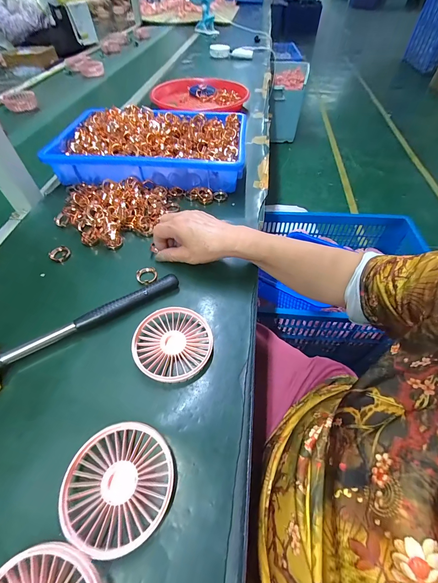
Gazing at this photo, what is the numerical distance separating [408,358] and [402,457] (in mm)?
87

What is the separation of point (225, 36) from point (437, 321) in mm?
1864

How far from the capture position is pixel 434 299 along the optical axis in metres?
0.237

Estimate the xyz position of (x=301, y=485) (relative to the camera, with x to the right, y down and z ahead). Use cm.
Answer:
(8.1, 19.0, 25.4)

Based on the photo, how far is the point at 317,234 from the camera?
1.067 m

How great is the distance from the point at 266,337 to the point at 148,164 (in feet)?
1.353

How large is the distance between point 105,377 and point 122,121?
1.695 ft

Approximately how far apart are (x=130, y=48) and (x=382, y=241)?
144.2cm

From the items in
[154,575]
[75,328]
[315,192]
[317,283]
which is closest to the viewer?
[154,575]

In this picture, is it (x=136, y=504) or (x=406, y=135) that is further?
(x=406, y=135)

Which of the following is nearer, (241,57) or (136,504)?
(136,504)

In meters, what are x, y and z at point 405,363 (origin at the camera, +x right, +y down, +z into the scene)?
(0.171, 0.066, 0.238)

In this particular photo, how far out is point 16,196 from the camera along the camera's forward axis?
0.442 m

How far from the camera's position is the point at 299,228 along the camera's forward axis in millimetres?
1035

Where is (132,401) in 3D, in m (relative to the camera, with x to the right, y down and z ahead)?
(-0.091, 0.116, 0.273)

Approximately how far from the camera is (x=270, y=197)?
71.50 inches

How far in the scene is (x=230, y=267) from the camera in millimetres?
389

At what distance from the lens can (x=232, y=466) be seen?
238 millimetres

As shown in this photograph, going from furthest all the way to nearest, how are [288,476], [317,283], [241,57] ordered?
1. [241,57]
2. [317,283]
3. [288,476]

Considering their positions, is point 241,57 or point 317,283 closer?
point 317,283

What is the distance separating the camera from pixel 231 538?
211mm

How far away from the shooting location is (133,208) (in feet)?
1.404

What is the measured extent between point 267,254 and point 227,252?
0.054 meters
